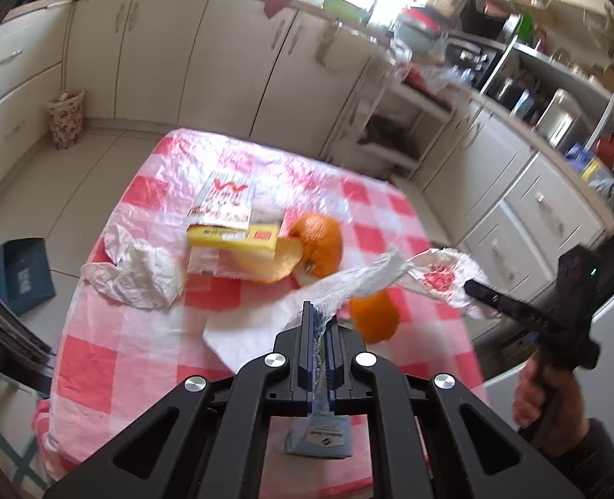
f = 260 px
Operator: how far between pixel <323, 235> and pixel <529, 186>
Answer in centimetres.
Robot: 75.0 cm
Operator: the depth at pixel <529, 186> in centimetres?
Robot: 55.5 cm
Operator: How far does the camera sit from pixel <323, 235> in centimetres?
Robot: 28.9 cm
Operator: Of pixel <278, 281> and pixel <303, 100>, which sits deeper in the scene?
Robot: pixel <303, 100>
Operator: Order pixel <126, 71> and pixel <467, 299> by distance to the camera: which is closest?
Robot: pixel <467, 299>
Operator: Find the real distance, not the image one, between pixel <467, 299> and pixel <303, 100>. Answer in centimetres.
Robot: 107.1 cm
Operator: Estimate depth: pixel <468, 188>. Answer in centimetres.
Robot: 81.1 cm
